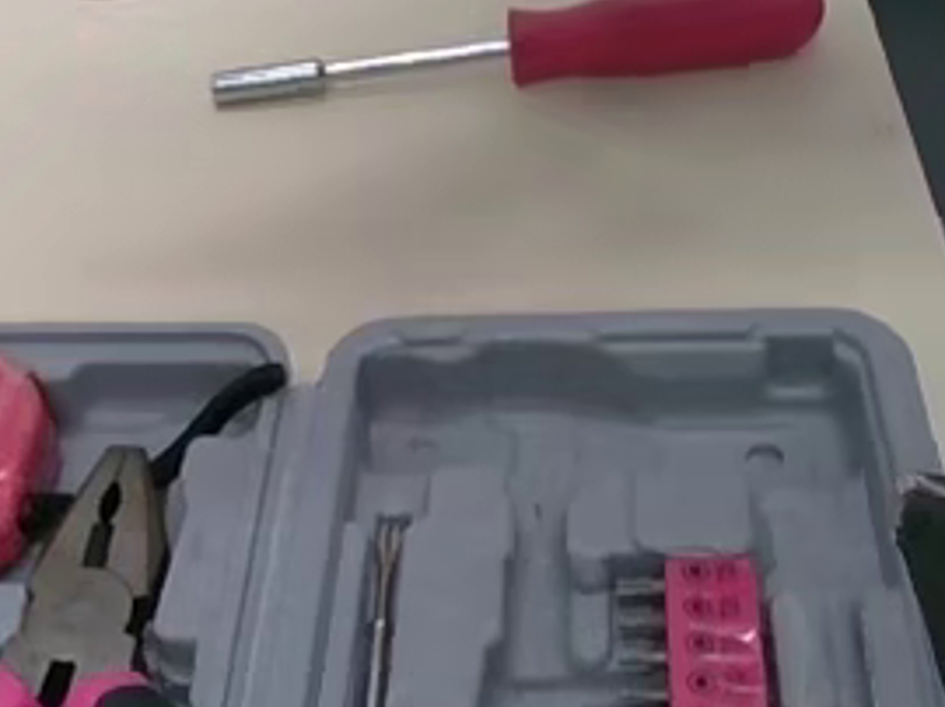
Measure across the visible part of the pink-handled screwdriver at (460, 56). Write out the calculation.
Physical size ~ 17.2 cm
Opposite edges: (210, 88), (822, 12)
Size in the image = sqrt((822 - 210)**2 + (88 - 12)**2) = 617 px
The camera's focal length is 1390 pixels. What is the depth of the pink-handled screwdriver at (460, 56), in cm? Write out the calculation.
Depth = focal length * physical size / size in the image = 1390 * 17.2 / 617 = 38.7 cm
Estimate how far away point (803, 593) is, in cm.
24.3
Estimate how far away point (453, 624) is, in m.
0.25
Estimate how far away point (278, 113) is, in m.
0.40
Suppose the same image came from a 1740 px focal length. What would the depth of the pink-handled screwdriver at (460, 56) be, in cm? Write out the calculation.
Depth = focal length * physical size / size in the image = 1740 * 17.2 / 617 = 48.5 cm
